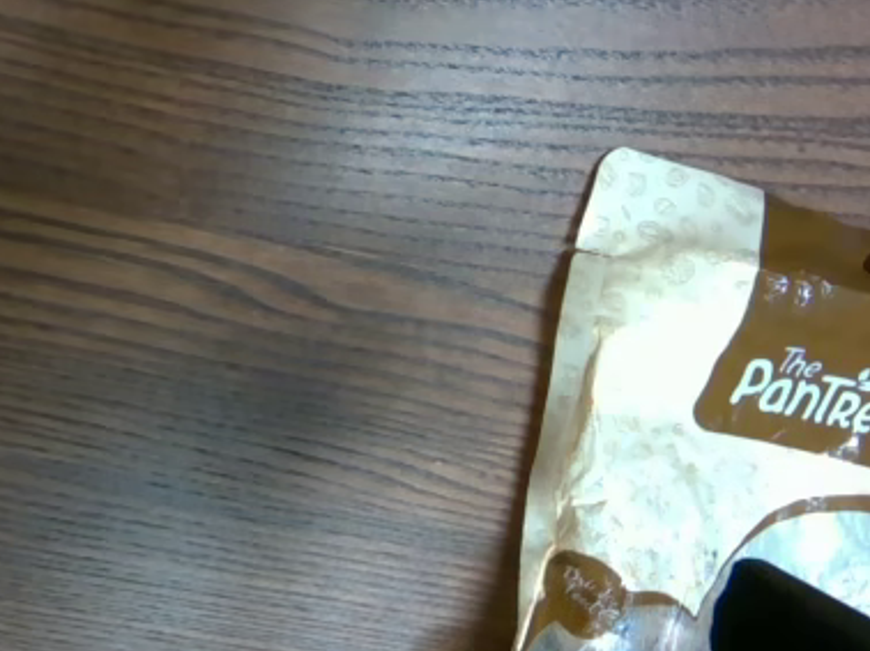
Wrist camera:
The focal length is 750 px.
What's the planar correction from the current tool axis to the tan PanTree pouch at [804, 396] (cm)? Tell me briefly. Go 12.5 centimetres right and 2.8 centimetres down.
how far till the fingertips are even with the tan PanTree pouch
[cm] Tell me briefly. 9.7 centimetres ahead.
